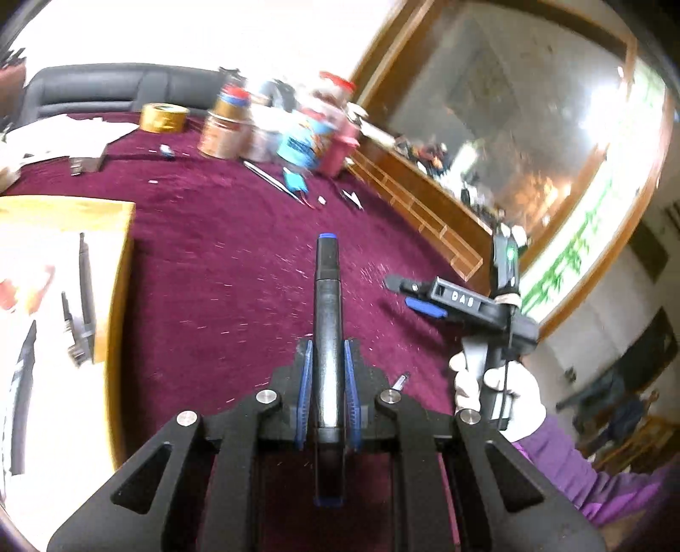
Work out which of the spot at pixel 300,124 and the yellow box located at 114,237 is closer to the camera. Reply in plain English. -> The yellow box located at 114,237 is in front.
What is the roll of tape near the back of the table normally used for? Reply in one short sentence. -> It is normally used for sticking or sealing things together.
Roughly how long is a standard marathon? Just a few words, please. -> About 42.2 kilometres
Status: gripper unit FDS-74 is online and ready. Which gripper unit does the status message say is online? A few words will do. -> Unit FDS-74
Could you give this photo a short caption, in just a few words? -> Gripper over a cluttered workbench
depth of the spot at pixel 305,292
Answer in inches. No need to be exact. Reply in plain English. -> Its depth is about 11 inches.
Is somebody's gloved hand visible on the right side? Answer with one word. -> Yes
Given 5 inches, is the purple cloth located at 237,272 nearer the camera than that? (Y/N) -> N
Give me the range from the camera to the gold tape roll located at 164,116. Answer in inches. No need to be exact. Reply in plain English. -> The depth is 15 inches.
